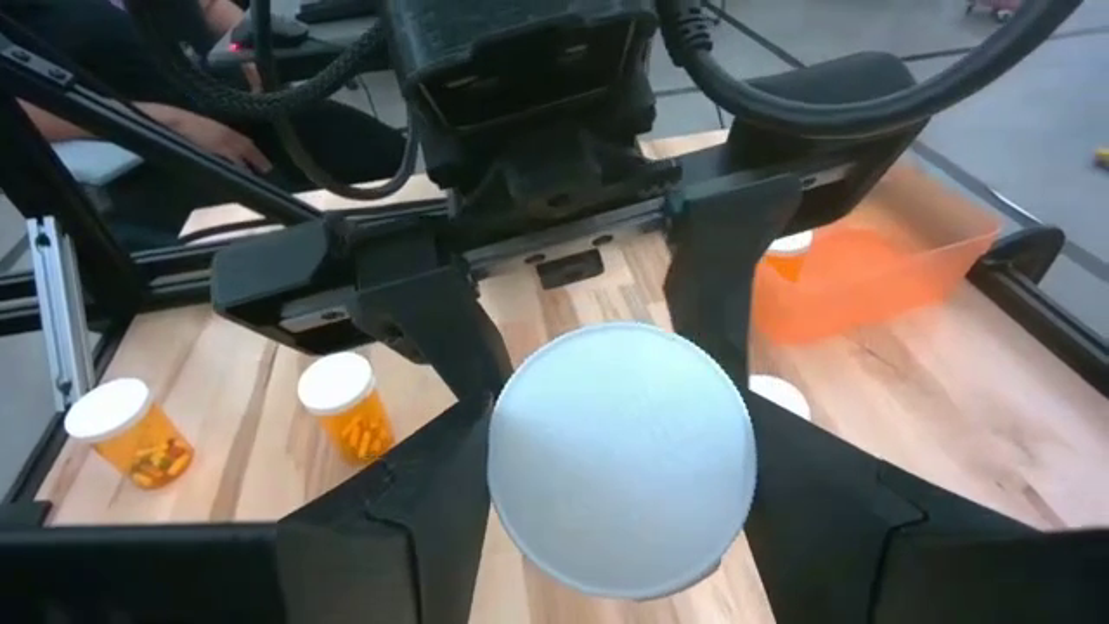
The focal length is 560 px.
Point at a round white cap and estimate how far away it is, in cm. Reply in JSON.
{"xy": [337, 380], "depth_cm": 34.6}
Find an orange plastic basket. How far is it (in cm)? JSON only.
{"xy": [914, 267], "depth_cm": 40.6}
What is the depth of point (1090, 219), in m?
2.00
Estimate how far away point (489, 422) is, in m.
0.09
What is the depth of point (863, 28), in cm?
350.8
